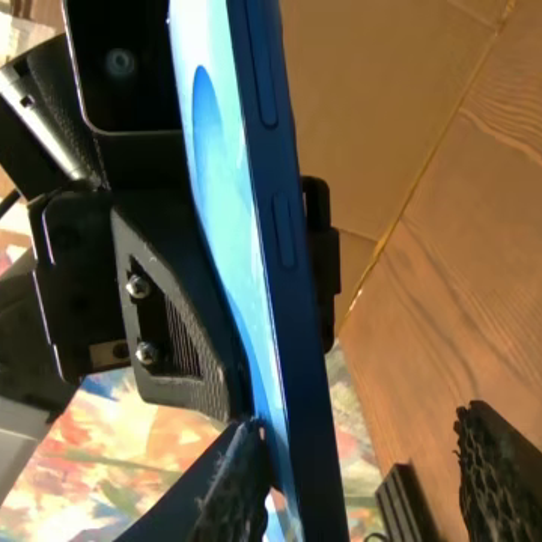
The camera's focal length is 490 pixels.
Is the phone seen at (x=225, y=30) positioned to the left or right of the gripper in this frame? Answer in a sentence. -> Compared with the jaws, the phone seen at (x=225, y=30) is off to the left.
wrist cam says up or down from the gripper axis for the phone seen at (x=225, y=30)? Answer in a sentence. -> For pointing at the phone seen at (x=225, y=30), the required shift in the wrist image is up.
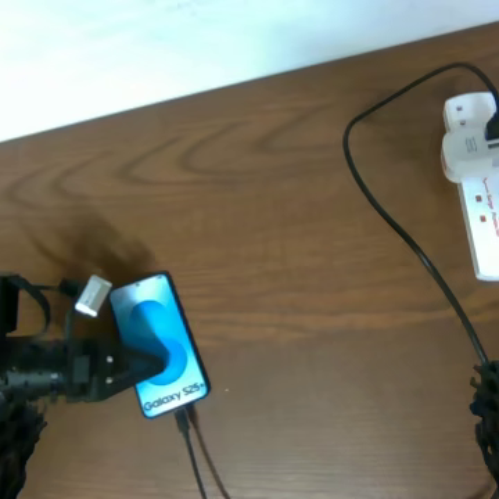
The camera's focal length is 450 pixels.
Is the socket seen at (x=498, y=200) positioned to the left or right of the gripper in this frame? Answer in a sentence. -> Compared with the jaws, the socket seen at (x=498, y=200) is off to the right.
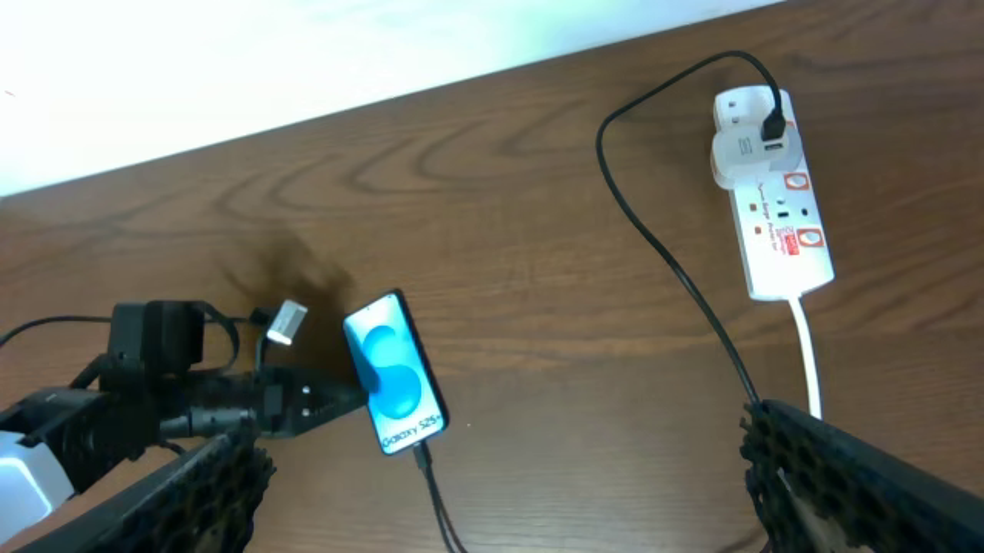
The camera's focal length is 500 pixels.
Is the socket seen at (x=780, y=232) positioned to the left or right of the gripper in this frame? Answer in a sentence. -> Compared with the jaws, the socket seen at (x=780, y=232) is off to the right.
